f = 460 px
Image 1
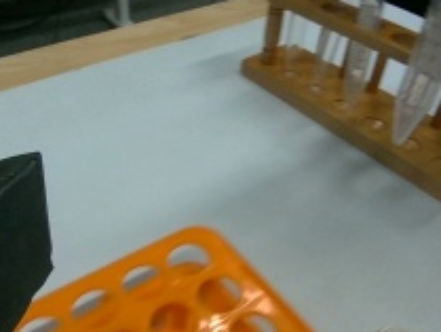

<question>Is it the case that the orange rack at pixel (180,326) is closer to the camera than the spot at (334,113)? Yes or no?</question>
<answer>yes</answer>
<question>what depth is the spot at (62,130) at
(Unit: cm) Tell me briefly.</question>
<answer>Somewhere near 34.7 cm.</answer>
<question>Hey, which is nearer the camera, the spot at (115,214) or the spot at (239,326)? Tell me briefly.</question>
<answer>Looks like the spot at (239,326).</answer>
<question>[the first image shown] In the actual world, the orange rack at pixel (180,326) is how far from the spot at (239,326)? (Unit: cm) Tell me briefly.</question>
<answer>Around 2.4 cm, point to point.</answer>
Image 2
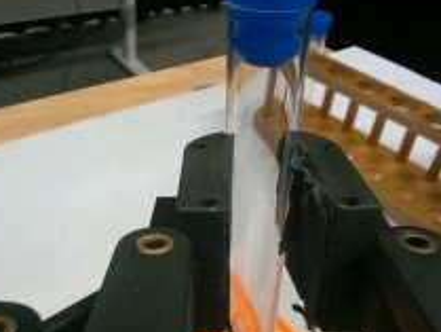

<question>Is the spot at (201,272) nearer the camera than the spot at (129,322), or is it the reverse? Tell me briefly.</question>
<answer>Should be the spot at (129,322).</answer>
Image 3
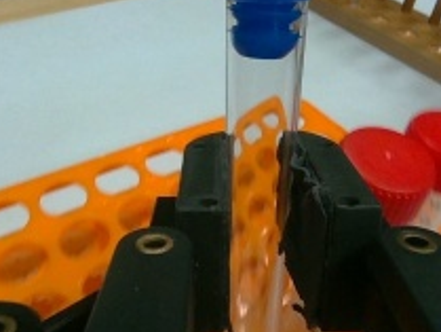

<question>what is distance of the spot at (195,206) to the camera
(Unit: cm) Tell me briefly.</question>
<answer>I'd estimate 7.7 cm.</answer>
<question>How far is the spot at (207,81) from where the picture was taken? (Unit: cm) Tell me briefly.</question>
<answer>Looks like 33.5 cm.</answer>
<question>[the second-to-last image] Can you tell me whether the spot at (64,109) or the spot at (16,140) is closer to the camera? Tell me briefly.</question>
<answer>The spot at (16,140) is the nearer one.</answer>
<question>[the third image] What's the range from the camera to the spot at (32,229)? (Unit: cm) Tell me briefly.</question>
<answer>Approximately 16.6 cm.</answer>
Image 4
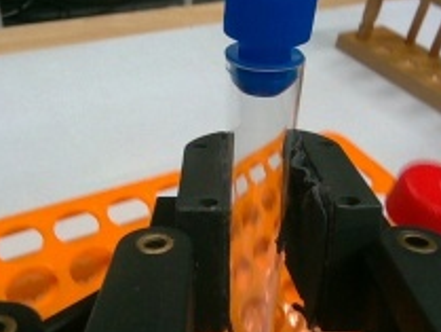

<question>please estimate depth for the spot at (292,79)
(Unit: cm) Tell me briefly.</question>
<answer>7.3 cm from the camera.</answer>
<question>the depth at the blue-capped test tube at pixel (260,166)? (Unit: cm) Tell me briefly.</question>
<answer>Roughly 8.1 cm from the viewpoint.</answer>
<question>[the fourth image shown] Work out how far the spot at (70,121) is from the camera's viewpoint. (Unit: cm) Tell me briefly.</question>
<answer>Its depth is about 32.3 cm.</answer>
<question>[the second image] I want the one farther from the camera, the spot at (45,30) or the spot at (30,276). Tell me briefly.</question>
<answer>The spot at (45,30) is further away.</answer>
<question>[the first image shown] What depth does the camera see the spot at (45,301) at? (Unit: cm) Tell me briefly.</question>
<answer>Looks like 18.2 cm.</answer>
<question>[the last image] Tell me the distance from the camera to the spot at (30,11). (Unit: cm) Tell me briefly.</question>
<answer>That's 188.7 cm.</answer>
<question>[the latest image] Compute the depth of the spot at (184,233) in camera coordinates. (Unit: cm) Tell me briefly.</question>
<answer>Close to 7.4 cm.</answer>
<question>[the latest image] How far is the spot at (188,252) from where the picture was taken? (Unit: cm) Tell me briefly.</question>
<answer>The camera is 6.9 cm from the spot at (188,252).</answer>
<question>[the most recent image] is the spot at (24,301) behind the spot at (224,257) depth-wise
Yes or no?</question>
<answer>yes</answer>
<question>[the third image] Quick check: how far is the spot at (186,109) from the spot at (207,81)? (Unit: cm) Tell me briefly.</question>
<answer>Looks like 3.8 cm.</answer>
